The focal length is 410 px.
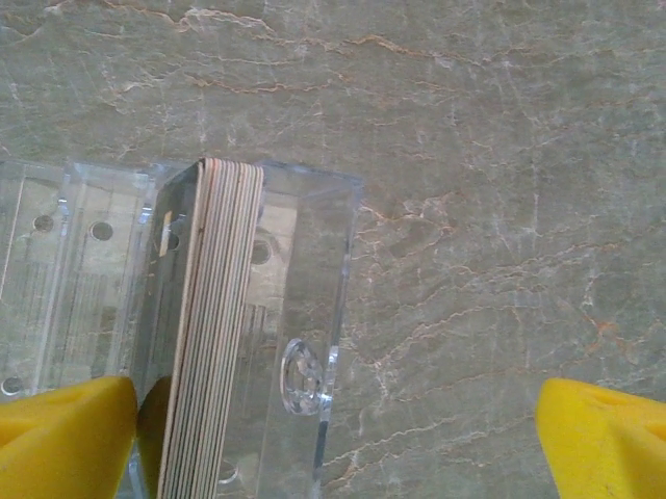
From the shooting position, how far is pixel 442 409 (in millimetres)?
214

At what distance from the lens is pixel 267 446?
0.18 metres

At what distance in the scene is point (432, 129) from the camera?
21.5 cm

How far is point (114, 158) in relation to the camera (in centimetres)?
16.6

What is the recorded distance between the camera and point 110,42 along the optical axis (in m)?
0.17

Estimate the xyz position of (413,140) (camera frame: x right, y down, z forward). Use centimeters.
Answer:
(4.0, -5.5, 21.1)

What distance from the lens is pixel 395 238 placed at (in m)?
0.21

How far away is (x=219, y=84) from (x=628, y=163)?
25.7cm

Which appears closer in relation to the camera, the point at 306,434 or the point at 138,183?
the point at 138,183

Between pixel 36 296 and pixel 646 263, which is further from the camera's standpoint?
pixel 646 263

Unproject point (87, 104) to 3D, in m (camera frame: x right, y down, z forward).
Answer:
(-0.101, -0.057, 0.163)

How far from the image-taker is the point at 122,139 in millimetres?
167

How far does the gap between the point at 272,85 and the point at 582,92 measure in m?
0.20

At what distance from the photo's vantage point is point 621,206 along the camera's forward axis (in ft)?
0.85

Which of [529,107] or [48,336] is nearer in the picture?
[48,336]

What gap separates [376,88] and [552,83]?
11.8 cm

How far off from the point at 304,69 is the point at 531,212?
15.0cm
